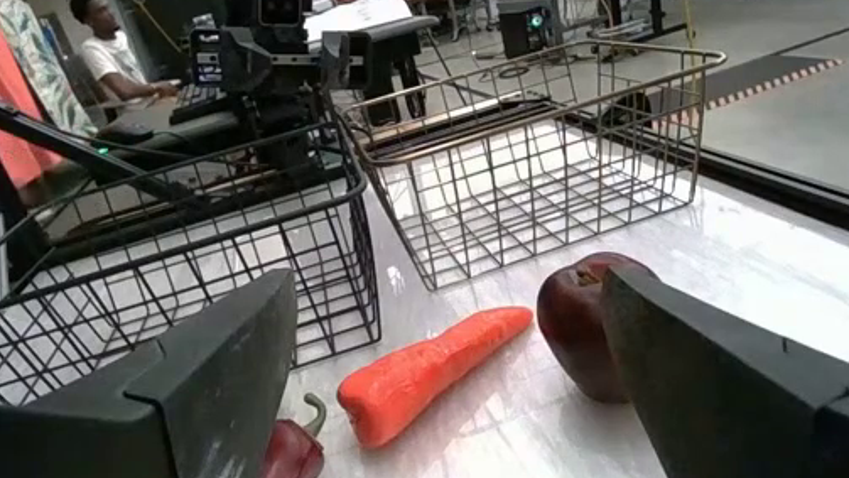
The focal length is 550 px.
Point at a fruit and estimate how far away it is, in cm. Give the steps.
Location: (569, 296)
Endpoints: (575, 380), (604, 251)
Size in pixels = sqrt((604 - 575)^2 + (380 - 251)^2) = 132 px
True size: about 7.1 cm
Distance from the camera = focal length * true size / size in pixels = 550 * 7.1 / 132 = 29.6 cm
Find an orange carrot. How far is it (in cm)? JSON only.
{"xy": [389, 391], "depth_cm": 30.0}
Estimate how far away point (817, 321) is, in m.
0.319
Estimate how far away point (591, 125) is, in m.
0.721
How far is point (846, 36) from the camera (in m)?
3.932
